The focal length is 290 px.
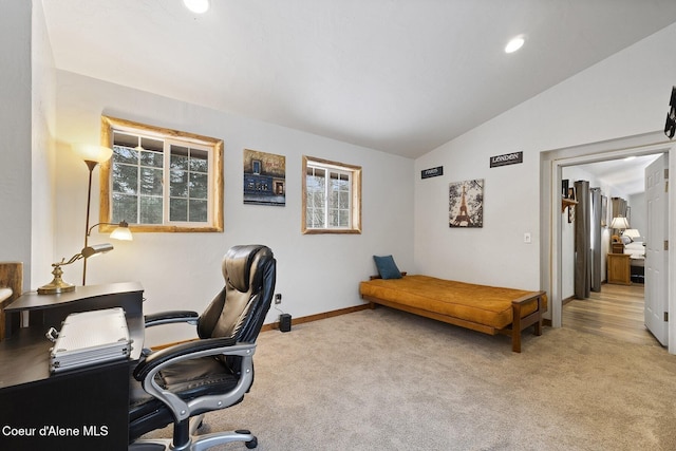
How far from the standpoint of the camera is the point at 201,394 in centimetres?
132

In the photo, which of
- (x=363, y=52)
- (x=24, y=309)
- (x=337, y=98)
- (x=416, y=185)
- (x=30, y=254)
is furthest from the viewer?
(x=416, y=185)

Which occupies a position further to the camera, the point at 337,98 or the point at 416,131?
the point at 416,131

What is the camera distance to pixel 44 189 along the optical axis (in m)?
2.02

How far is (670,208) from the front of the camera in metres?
2.97

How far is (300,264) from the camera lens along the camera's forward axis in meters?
3.84

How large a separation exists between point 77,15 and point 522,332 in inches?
199

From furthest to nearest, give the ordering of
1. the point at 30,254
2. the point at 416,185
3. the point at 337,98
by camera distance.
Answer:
1. the point at 416,185
2. the point at 337,98
3. the point at 30,254

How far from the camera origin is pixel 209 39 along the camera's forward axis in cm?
232

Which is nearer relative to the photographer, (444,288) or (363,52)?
(363,52)

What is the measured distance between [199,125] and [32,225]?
5.95ft

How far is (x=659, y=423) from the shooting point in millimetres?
1841

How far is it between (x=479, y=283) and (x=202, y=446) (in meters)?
3.96

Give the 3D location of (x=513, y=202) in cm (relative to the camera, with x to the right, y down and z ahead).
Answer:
(237, -31, 396)

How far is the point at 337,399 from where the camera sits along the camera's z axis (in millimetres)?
2100

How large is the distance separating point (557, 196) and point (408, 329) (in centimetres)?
254

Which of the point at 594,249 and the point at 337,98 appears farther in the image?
the point at 594,249

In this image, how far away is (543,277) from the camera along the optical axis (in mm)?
3768

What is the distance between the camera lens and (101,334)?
41.9 inches

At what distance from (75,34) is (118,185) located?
3.94 ft

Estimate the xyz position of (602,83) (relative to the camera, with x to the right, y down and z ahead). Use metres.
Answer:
(2.94, -1.57, 3.26)

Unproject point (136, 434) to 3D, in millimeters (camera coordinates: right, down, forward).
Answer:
(-794, 826, 1158)

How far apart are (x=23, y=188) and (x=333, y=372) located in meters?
2.40
